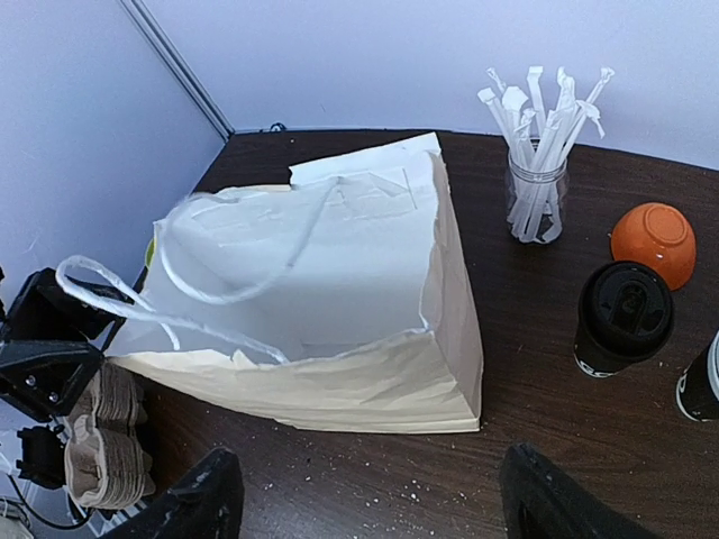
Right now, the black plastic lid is 0.263 m from the gripper tips.
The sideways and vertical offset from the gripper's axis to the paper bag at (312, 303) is 0.051 m left and 0.086 m down.
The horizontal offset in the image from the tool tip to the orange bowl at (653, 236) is 0.315 m right.
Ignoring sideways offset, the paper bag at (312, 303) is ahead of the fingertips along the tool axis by 0.251 m.
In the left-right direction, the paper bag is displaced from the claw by 0.051 m left.
